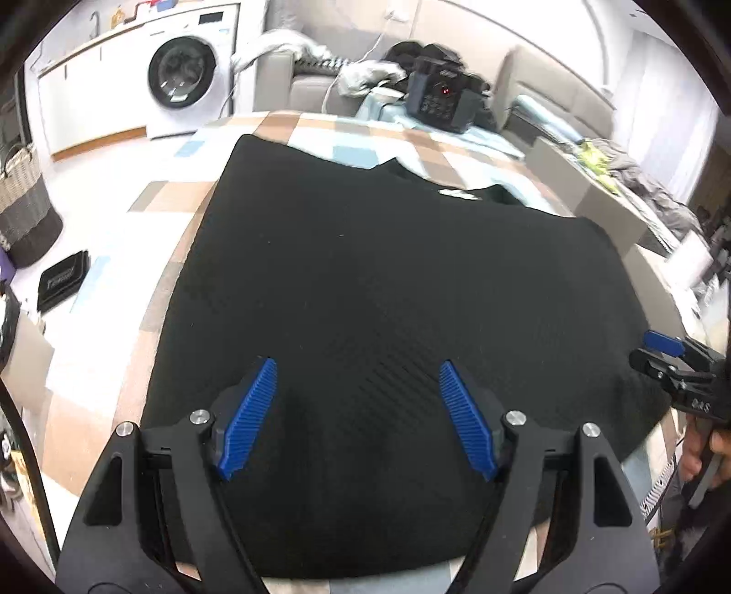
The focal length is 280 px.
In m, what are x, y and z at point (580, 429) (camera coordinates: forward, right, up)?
(0.060, 0.072, -0.045)

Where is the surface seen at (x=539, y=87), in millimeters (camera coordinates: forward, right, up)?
(2139, 2141, 2360)

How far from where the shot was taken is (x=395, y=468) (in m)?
0.137

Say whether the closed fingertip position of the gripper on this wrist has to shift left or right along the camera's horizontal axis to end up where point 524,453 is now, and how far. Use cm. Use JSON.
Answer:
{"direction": "right", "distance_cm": 4.5}

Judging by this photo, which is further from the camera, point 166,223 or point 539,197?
point 539,197

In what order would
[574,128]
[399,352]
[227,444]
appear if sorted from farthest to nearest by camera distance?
[574,128], [399,352], [227,444]

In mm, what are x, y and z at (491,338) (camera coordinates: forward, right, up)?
(203, 106, -40)

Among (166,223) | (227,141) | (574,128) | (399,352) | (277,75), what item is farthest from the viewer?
(574,128)

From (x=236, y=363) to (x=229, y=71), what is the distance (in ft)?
6.392

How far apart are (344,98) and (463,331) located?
5.519ft

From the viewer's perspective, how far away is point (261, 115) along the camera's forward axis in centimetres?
46.6

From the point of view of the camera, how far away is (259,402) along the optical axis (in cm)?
9.3

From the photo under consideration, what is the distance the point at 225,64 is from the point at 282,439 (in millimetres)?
2002

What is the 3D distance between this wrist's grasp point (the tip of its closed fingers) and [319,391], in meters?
0.043

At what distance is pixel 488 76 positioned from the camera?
2.232m

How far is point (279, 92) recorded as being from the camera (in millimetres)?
1330

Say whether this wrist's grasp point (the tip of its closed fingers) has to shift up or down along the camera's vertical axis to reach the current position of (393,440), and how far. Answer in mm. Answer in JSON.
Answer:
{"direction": "down", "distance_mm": 54}

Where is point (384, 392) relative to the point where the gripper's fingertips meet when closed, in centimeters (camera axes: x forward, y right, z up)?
(3.4, 1.7, -2.9)

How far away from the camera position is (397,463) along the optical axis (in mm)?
138

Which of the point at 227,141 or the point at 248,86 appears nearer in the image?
the point at 227,141

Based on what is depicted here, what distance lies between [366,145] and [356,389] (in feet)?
1.279

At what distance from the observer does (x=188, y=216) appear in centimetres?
25.2

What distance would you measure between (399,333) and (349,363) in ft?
0.141

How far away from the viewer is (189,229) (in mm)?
239

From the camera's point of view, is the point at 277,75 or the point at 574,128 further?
the point at 574,128

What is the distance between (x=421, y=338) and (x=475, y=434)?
121 mm

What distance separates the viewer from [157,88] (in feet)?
3.605
